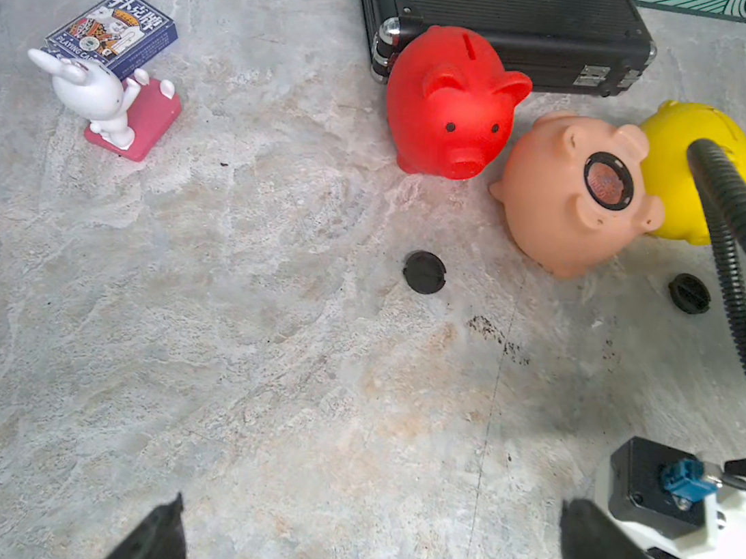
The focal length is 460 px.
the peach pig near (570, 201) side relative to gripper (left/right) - Right.
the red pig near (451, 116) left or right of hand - Right.
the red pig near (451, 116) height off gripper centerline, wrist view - 1.9 cm up.
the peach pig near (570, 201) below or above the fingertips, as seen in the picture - Above.
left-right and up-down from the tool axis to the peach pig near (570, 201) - 14.8 cm right / 3.1 cm down.
